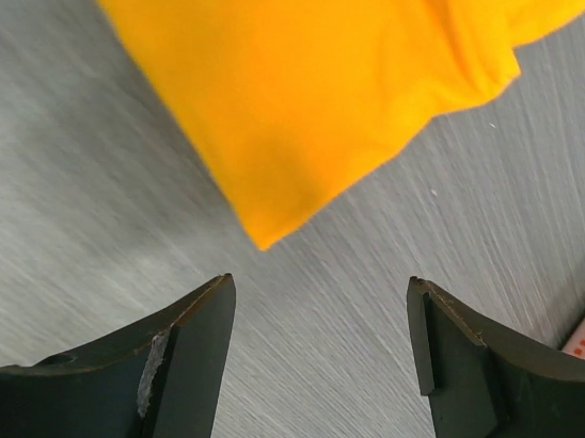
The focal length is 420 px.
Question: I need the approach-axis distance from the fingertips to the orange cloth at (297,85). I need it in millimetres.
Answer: 92 mm

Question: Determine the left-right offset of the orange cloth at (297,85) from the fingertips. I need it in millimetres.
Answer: 13 mm left

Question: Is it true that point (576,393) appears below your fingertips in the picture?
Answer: yes

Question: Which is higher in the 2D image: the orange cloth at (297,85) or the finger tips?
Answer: the orange cloth at (297,85)

